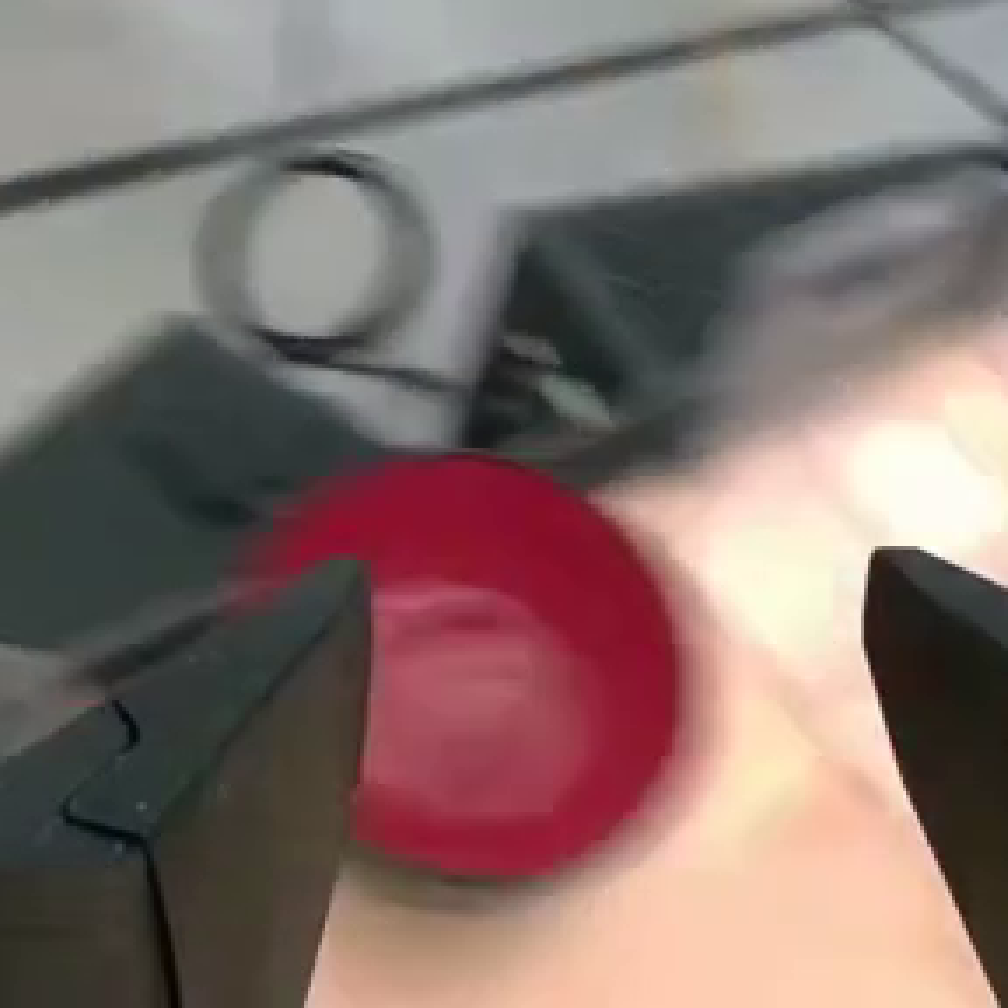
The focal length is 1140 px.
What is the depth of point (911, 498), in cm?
41.8
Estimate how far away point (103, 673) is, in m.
0.26
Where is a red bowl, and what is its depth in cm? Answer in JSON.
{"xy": [481, 663], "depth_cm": 28.8}
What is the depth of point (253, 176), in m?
1.69
